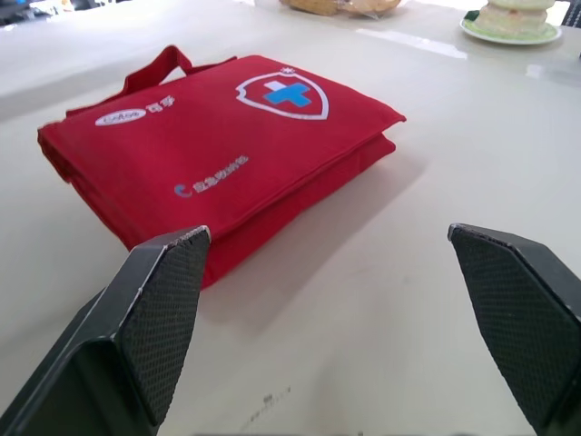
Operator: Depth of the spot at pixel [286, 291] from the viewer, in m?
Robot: approximately 0.177 m
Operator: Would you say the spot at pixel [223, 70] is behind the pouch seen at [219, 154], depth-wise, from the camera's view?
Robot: yep
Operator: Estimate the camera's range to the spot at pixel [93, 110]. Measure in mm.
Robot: approximately 223 mm
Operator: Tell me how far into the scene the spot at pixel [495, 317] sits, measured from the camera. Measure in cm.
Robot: approximately 8.0 cm
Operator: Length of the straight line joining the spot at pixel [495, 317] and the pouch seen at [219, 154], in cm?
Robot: approximately 15.6 cm
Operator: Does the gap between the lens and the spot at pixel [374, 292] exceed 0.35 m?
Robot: nope
